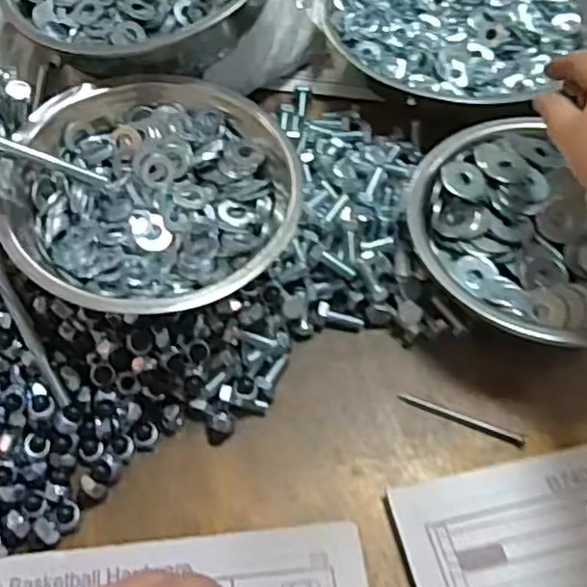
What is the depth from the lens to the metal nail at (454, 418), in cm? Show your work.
Edges: (398, 395), (526, 444)
True span across the view ≈ 8.6 cm
Span in pixels = √((526 - 398)² + (444 - 395)²) = 137 px
Focal length ≈ 680 px
Depth = focal length × true span / span in pixels = 680 × 8.6 / 137 = 42.7 cm
